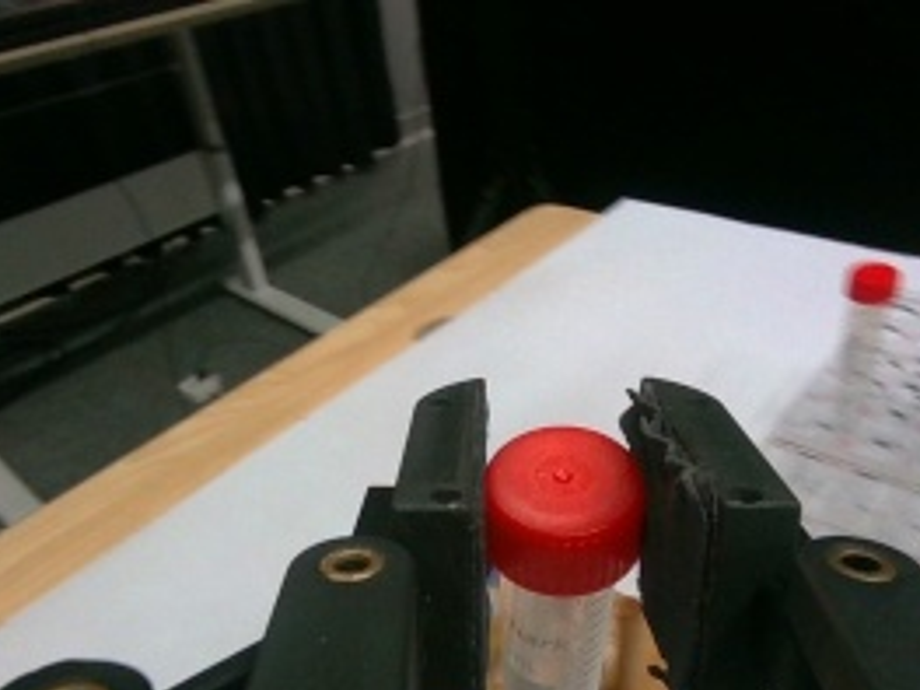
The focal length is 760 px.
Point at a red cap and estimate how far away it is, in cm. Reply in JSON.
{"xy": [564, 485], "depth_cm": 9.3}
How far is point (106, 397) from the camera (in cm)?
166.7
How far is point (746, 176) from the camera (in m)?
1.17
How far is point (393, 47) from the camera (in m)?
2.60
